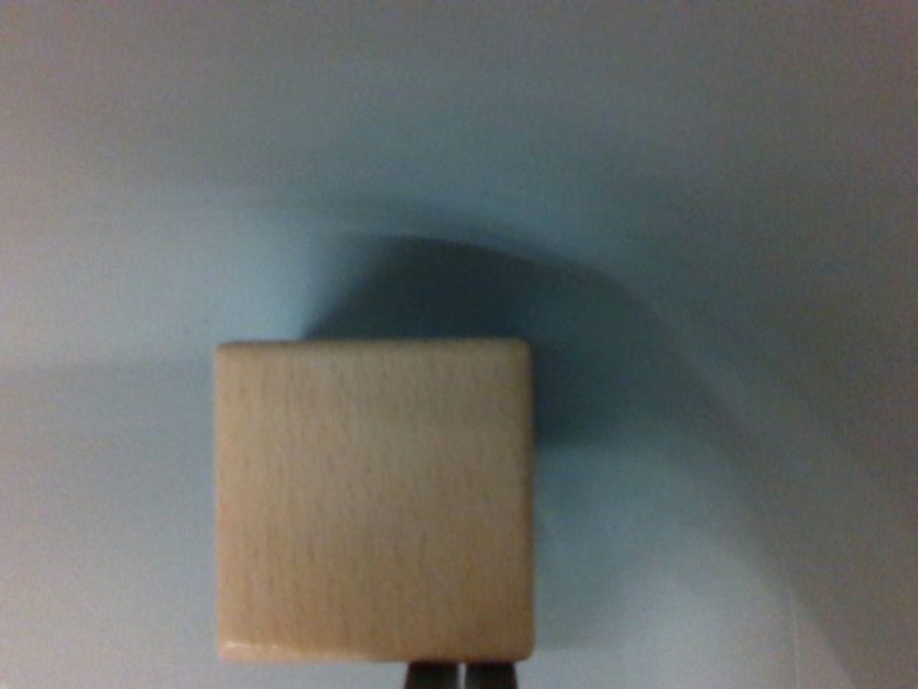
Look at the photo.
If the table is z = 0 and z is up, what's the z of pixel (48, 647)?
0.0 cm
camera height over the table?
15.8 cm
